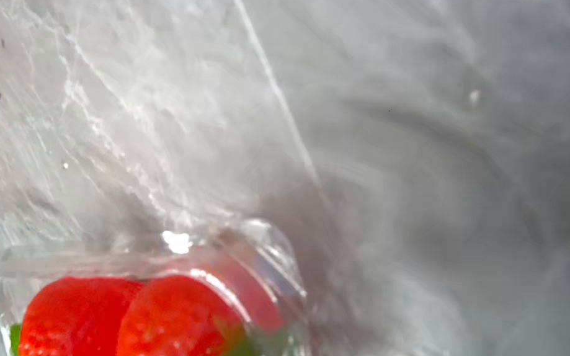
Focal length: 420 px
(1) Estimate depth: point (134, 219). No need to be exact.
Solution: 12 centimeters.
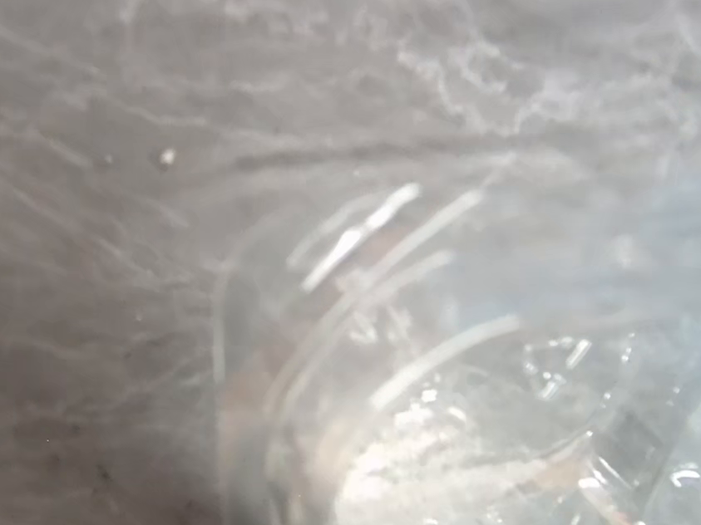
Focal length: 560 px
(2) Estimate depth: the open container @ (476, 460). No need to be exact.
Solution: 10 centimeters.
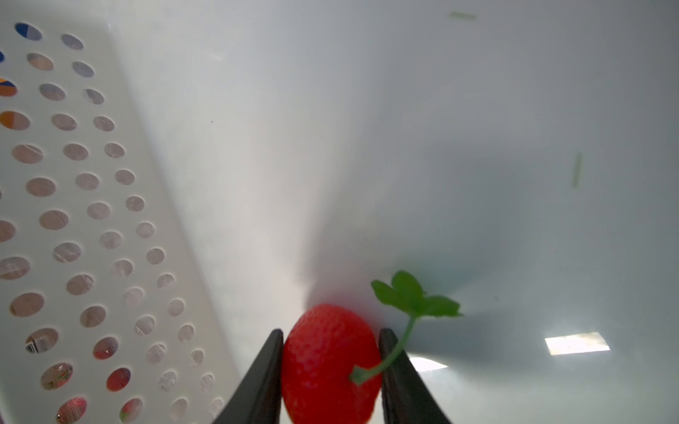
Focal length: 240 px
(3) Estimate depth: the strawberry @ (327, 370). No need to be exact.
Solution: 7 centimeters.
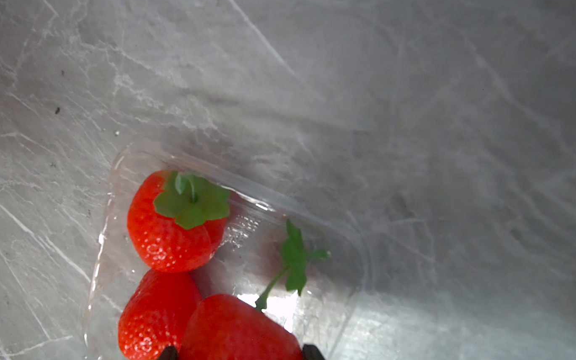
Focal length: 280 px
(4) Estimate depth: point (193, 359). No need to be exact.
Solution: 7 centimeters.
